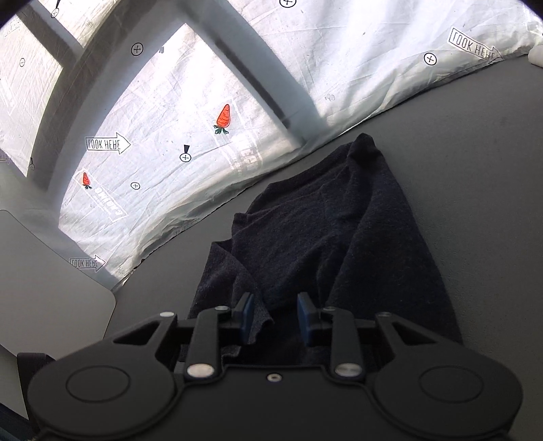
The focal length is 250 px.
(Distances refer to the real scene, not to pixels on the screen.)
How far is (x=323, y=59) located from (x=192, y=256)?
18.81 inches

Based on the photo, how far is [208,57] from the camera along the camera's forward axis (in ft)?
1.202

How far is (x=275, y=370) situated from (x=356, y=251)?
16.3 cm

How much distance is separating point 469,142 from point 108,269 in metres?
1.055

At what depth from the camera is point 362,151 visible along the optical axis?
1.055 ft

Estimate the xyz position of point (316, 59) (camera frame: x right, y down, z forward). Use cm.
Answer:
(7.1, -31.5, 36.7)

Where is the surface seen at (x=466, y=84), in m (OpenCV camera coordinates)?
(0.353, -0.282, 0.306)

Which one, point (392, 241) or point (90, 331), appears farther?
point (90, 331)

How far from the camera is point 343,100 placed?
425 mm

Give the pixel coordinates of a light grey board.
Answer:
(44, 271)

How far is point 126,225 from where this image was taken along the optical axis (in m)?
0.728

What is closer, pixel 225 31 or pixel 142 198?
pixel 225 31

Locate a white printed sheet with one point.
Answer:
(169, 135)

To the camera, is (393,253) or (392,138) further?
(392,138)

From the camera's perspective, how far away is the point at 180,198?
654 mm

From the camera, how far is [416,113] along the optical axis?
35.2 centimetres

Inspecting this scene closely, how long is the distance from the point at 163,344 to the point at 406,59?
54.8cm

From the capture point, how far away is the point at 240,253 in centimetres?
35.0

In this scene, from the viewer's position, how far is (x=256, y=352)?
0.656ft
